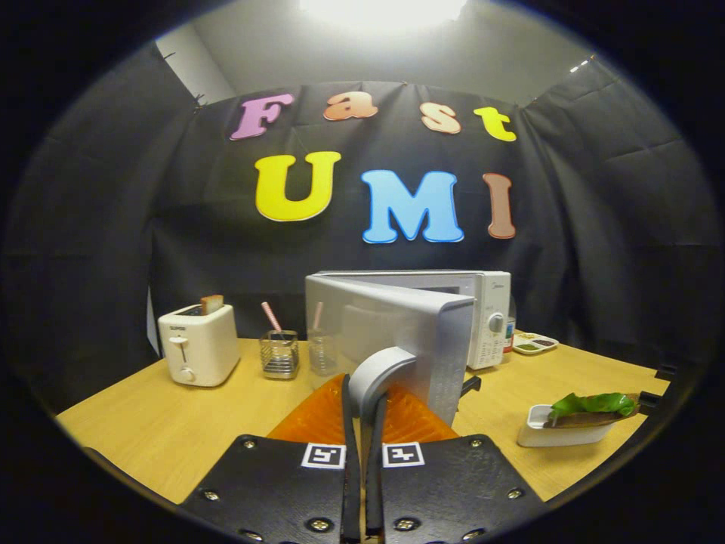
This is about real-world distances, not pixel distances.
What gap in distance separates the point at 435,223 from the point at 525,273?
44.8 cm

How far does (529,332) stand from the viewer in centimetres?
83.4

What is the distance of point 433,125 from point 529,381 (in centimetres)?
106.1

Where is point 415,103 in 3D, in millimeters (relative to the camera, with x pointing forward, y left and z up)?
(832, -233, 858)

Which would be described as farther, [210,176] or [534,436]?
[210,176]

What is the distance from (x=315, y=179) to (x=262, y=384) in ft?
2.349

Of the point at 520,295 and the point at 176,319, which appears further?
the point at 520,295

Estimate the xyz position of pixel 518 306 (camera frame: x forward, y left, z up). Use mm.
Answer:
(842, -624, -151)

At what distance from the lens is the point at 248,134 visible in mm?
777

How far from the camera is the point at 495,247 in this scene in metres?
0.831

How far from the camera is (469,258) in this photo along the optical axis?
0.816 metres

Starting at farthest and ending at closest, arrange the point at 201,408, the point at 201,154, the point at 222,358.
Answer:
the point at 201,154 → the point at 222,358 → the point at 201,408

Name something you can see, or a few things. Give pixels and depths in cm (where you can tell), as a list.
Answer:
- toaster (198, 344): 35.3 cm
- door (395, 332)
- food (591, 406)
- microwave (478, 317): 44.7 cm

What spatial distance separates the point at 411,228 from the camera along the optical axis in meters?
0.792

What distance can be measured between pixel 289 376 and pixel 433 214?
703 millimetres

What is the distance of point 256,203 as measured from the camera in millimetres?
759

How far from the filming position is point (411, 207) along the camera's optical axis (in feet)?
2.603

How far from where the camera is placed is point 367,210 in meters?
0.788
